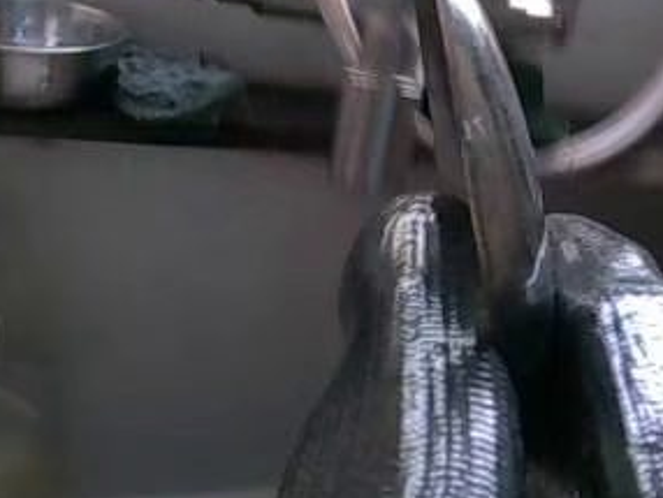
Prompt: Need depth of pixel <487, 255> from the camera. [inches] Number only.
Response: 2.9

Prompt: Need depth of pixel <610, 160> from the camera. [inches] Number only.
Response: 19.3

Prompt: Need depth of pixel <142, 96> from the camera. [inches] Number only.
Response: 16.7

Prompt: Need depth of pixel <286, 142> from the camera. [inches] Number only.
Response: 17.5

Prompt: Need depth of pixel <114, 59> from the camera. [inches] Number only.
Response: 17.1

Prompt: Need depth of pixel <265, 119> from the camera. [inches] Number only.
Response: 17.5

